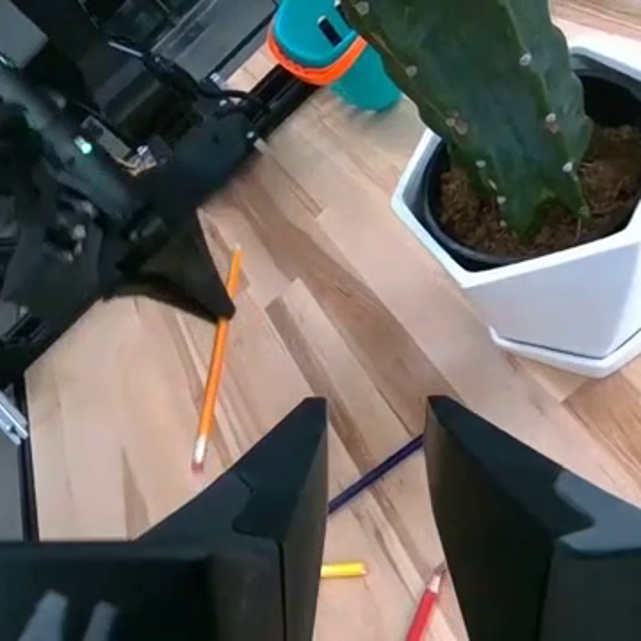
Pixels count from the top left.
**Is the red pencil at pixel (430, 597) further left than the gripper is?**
nope

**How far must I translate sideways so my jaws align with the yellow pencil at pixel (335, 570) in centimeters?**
0.5 centimeters left

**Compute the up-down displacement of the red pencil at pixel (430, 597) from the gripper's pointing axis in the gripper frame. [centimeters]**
21.4 centimeters down

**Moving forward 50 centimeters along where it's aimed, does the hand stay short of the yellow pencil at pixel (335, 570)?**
nope

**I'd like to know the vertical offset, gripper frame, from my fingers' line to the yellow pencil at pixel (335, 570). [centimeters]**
22.8 centimeters down

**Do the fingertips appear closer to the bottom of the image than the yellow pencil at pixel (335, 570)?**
nope

